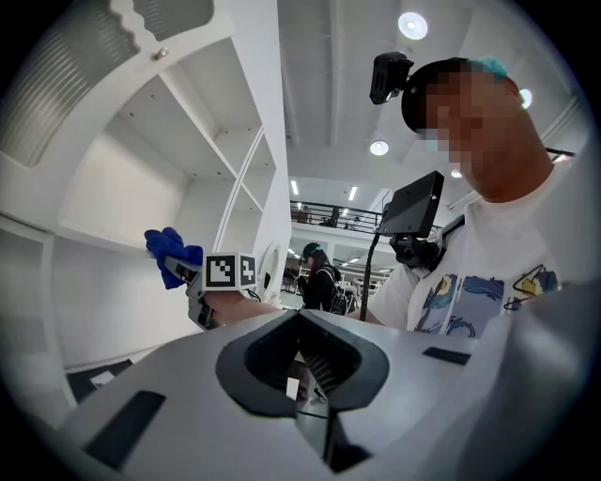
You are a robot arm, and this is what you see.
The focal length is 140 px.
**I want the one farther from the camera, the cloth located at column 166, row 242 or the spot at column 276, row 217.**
The spot at column 276, row 217

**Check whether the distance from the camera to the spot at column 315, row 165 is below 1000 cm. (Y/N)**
Y

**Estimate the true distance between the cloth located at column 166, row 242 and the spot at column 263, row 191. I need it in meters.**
0.623 m

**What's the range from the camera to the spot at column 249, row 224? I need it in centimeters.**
73.8 cm

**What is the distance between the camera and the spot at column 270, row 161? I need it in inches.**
29.1 in

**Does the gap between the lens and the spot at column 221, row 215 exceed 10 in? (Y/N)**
Y

